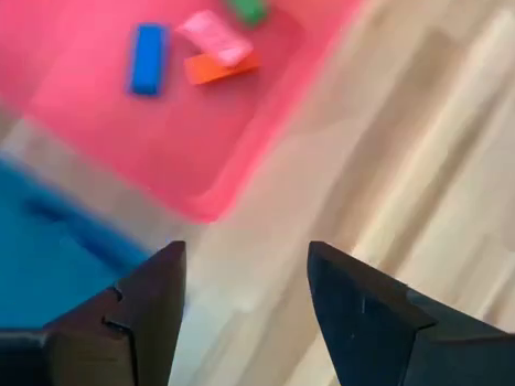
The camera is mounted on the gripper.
- In the real world, how long is the blue eraser at x=150, y=45 in metres? Return JSON.
- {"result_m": 0.050}
- In the real world, how long is the pink eraser at x=204, y=29 in metres? Return JSON.
- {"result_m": 0.050}
- How wide is the pink eraser at x=204, y=29 from the gripper's point of view in metres? Return JSON.
- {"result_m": 0.025}
- I'm curious how wide the blue eraser at x=150, y=45 is. Answer in metres. Return JSON.
- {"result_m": 0.020}
- How far from the camera would you say the pink bin is in metres? Return JSON.
- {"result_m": 0.254}
